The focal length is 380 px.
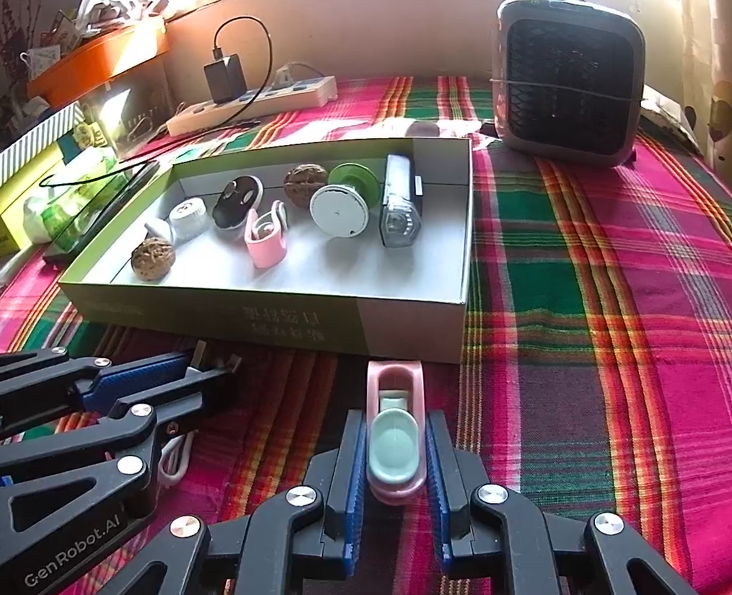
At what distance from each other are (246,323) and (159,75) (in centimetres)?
65.7

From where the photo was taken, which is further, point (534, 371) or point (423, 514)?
point (534, 371)

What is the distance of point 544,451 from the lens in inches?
4.63

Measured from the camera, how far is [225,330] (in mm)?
167

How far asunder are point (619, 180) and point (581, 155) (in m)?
0.036

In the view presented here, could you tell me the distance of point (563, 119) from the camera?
0.231 metres

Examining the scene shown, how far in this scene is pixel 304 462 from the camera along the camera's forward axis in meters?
0.130

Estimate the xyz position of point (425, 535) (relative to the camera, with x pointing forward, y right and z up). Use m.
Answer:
(0.105, 0.018, -0.077)

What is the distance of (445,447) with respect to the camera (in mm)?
93

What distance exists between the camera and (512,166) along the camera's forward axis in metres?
0.260

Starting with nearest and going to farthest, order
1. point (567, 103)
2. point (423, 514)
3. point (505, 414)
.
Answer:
point (423, 514) < point (505, 414) < point (567, 103)

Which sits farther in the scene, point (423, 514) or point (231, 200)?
point (231, 200)

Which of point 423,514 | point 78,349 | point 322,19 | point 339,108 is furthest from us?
point 322,19

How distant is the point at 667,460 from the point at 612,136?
0.227m

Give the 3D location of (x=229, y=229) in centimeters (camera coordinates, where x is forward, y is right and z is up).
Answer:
(24.6, -9.3, 4.7)

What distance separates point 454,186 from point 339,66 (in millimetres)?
427

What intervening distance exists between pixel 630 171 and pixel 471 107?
19.1 cm

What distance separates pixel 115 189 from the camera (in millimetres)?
381

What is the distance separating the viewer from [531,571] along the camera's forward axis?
4.9 cm

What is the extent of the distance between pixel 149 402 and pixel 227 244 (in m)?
0.142

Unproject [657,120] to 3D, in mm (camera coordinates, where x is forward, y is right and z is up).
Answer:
(302, 320, 209)

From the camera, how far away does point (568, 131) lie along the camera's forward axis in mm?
234

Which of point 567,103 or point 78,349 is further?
point 567,103
